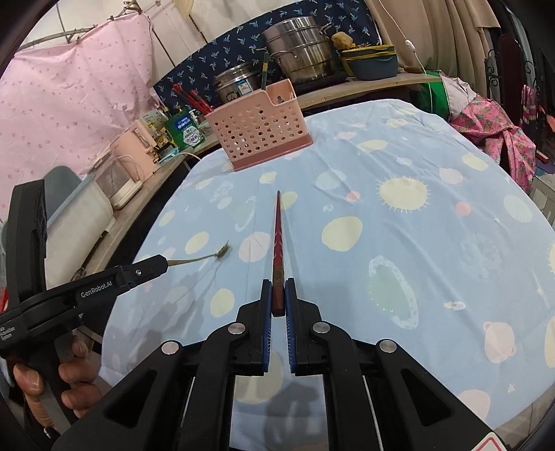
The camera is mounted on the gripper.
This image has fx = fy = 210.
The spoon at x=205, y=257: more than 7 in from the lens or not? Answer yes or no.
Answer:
Yes.
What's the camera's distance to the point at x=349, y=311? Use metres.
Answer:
The camera is 0.161 m from the point at x=349, y=311.
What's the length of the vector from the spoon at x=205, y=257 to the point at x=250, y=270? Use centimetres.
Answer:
Approximately 8.7 cm.
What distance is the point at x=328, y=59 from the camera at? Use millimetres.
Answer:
Roughly 695 mm.
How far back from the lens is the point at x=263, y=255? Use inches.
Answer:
Somewhere near 9.7 in.
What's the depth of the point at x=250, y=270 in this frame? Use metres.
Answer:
0.237 m from the camera.
